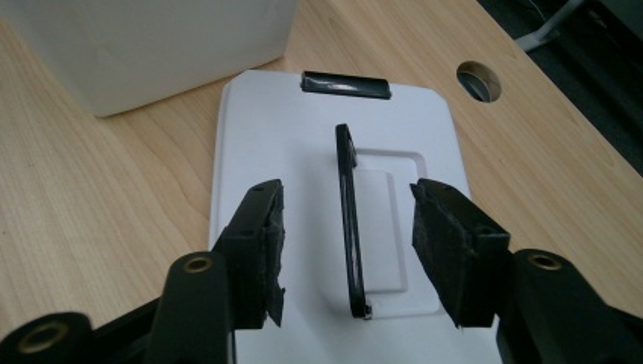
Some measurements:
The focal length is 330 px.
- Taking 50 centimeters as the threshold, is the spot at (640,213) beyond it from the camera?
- No
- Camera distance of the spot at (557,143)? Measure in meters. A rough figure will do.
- The spot at (557,143) lies at roughly 0.32 meters from the camera.
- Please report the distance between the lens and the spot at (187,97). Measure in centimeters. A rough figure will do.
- The spot at (187,97) is at a depth of 25 centimeters.
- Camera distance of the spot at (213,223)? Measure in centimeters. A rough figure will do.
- From the lens, the spot at (213,223) is about 20 centimeters away.
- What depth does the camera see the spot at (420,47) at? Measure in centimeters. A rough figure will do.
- The spot at (420,47) lies at roughly 33 centimeters from the camera.
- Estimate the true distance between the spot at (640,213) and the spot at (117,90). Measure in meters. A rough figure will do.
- Measured in 3D, the distance from the spot at (640,213) to the spot at (117,90) is 0.46 meters.
